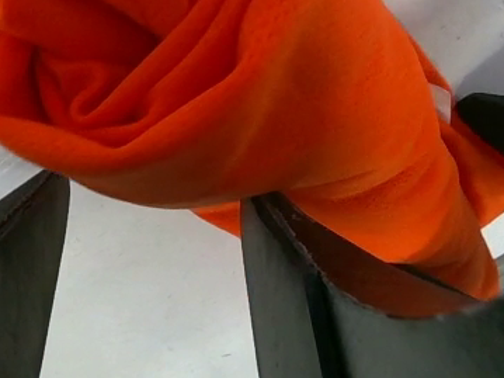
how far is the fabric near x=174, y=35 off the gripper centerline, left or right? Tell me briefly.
Measured left/right from the fingertips, the fabric near x=174, y=35 sits 0.6cm right.
